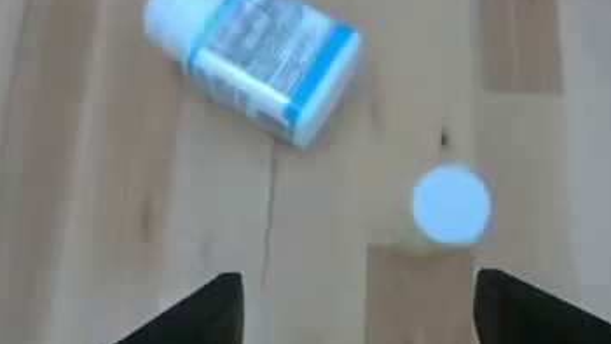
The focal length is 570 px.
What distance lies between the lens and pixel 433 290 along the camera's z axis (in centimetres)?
24.0

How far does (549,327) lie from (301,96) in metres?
0.158

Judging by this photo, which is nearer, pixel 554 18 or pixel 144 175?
pixel 144 175

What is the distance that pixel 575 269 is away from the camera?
242mm

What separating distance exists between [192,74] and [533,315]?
0.599 feet

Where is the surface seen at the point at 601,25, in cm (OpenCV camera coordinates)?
(14.3, -7.1, 27.4)

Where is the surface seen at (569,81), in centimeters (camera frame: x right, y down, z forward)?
(12.4, -4.2, 26.6)

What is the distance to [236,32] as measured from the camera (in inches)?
9.01

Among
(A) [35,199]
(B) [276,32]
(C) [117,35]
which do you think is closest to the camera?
(B) [276,32]

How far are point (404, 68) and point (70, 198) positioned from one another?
163 millimetres

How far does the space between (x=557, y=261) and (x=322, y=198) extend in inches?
4.17

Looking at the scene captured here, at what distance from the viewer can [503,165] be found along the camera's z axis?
10.04 inches

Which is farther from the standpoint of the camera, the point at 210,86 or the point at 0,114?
the point at 0,114

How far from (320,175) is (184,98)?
7.3 cm

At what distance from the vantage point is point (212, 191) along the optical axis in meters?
0.251

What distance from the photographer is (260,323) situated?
0.236m

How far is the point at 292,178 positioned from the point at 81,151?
0.317ft

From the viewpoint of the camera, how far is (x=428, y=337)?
0.234 m

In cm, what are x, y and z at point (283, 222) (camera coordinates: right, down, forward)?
(-1.0, 2.2, 24.8)

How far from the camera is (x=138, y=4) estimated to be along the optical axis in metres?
0.277

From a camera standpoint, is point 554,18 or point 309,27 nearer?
point 309,27

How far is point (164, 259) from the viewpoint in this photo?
243mm

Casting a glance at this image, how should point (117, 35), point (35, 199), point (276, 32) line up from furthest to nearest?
point (117, 35) → point (35, 199) → point (276, 32)
